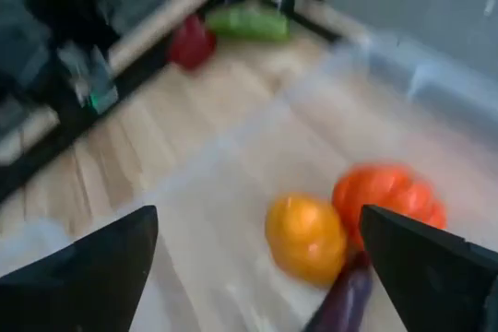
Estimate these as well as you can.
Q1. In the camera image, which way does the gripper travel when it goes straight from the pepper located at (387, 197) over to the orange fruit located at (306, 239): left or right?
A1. left

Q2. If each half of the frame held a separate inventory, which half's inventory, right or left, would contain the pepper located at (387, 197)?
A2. right

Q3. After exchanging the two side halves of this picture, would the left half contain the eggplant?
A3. yes

